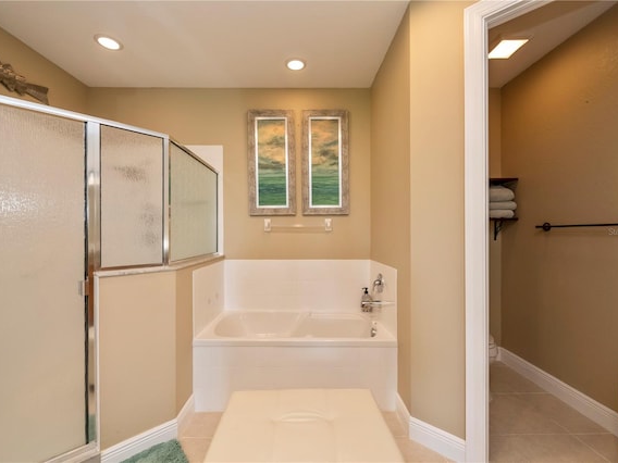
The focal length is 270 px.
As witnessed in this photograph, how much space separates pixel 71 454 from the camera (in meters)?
1.28

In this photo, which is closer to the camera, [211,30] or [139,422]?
[139,422]

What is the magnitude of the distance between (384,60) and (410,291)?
1.76 m

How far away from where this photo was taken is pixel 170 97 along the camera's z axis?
8.25 feet

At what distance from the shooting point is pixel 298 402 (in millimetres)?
1192

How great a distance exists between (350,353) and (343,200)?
4.46 feet

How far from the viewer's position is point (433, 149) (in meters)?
1.54

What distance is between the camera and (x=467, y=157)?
143 cm

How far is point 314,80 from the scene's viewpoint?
2.44 meters

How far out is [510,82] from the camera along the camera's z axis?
2.51 m

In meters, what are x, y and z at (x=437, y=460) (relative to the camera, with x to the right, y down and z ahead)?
(0.69, 1.23, 1.47)

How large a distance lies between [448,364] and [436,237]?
0.70 m

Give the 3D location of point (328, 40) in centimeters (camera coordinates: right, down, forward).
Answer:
(13, -136, 192)

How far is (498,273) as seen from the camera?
261 centimetres

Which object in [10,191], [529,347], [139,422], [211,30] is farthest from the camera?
[529,347]

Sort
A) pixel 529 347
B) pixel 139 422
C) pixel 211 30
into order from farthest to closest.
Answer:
1. pixel 529 347
2. pixel 211 30
3. pixel 139 422

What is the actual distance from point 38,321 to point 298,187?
6.54 ft

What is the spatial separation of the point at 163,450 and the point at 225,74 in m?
2.73

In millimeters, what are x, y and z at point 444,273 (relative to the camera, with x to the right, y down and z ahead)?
(746, 231, 1518)

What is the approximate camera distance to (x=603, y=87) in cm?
178

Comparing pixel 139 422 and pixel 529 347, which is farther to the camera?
pixel 529 347

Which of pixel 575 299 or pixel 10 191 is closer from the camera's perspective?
pixel 10 191

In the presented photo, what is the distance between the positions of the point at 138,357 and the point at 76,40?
2229 mm
